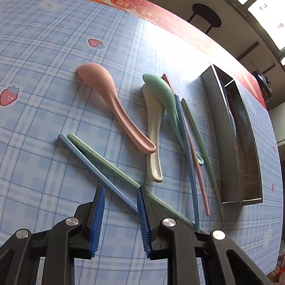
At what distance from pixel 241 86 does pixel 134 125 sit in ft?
1.541

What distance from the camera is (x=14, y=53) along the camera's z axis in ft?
0.513

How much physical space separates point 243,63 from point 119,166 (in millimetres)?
1671

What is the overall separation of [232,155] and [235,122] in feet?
0.425

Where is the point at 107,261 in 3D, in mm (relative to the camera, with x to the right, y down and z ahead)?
(-31, 119, 134)

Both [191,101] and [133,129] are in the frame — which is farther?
[191,101]

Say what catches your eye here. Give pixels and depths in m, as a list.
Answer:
- blue chopstick (98, 172): 0.158 m

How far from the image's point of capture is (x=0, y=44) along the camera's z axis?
0.148 metres

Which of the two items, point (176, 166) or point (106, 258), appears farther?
point (176, 166)

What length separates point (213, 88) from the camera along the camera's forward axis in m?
0.295

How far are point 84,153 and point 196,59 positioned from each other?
1.152ft

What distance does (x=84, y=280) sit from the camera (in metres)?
0.115

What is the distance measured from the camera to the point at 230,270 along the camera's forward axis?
4.4 centimetres

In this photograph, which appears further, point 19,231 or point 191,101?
point 191,101

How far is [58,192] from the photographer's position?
137 millimetres

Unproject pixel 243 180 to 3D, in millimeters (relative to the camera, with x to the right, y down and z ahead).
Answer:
(202, 71, 281)

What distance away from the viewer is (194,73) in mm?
327

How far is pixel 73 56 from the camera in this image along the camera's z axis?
0.650 feet
